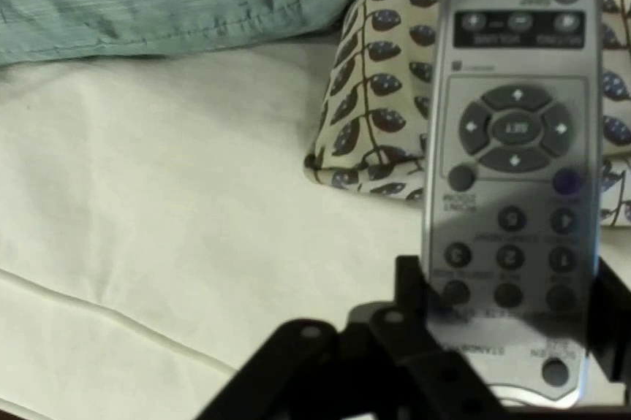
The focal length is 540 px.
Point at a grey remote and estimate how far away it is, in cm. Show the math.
Pixel: (511, 233)
Opposite edges: (426, 183), (597, 188)
Size in the image = √((597 - 426)² + (188 - 183)²) = 171 px
Real size ≈ 4.7 cm
Depth = focal length × real size / size in the image = 540 × 4.7 / 171 = 14.8 cm
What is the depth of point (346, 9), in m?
0.317
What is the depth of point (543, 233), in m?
0.149
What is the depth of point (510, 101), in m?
0.151
